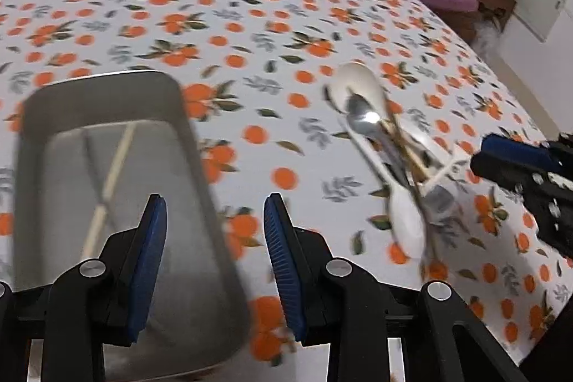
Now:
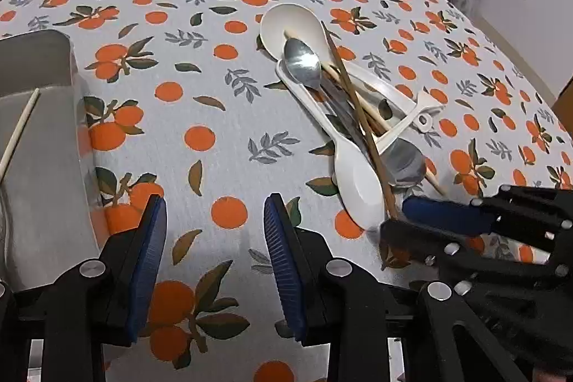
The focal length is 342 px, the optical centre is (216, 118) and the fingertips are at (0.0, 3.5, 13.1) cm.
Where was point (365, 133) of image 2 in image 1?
[411, 179]
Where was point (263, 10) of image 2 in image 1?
[326, 62]
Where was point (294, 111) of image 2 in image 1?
[357, 158]
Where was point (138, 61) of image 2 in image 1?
[224, 103]
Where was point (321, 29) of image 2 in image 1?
[378, 87]
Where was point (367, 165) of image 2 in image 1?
[414, 207]
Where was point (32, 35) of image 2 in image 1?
[141, 74]
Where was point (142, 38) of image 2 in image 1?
[224, 81]
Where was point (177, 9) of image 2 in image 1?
[251, 54]
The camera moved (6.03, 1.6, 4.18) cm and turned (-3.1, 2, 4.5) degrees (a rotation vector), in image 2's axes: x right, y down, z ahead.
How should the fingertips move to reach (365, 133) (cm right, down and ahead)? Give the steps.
In image 1: (411, 179)
Lens distortion: too large to triangulate
Estimated depth ≈ 23.0 cm
Right of the camera ≈ 10.8 cm
Down from the camera ≈ 1.0 cm
From the fingertips = (right, down, depth) - fingertips = (10.8, 1.0, 23.0) - (0.0, 3.5, 13.1) = (10.8, -2.5, 9.9) cm
Is that point where the fingertips would close? no
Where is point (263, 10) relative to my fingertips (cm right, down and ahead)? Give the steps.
In image 1: (326, 62)
Lens distortion: too large to triangulate
Estimated depth ≈ 34.4 cm
Right of the camera ≈ 5.0 cm
Down from the camera ≈ -11.4 cm
From the fingertips = (right, down, depth) - fingertips = (5.0, -11.4, 34.4) - (0.0, 3.5, 13.1) = (5.0, -14.9, 21.3) cm
Is that point where the fingertips would close? no
